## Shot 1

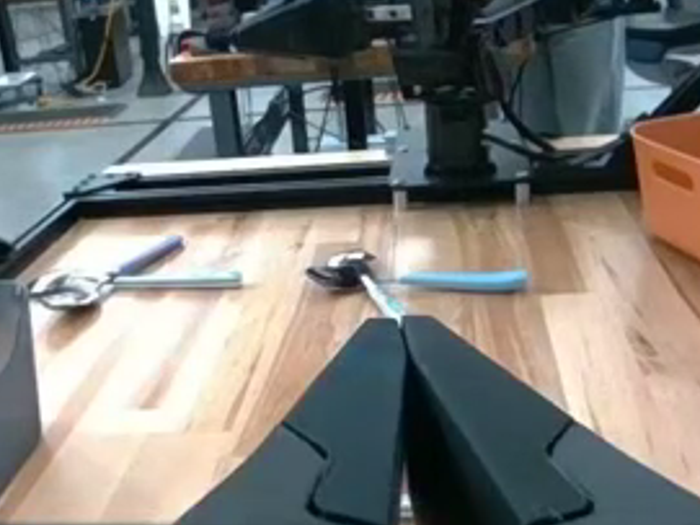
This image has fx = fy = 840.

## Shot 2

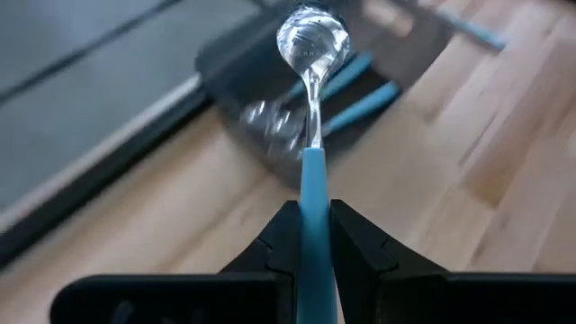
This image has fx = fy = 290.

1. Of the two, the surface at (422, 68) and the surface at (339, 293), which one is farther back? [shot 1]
the surface at (422, 68)
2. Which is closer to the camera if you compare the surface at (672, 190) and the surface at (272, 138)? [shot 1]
the surface at (672, 190)
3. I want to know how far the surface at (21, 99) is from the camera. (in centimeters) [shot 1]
roughly 541.7 cm
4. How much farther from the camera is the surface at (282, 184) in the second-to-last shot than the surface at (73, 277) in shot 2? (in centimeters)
57.4 cm
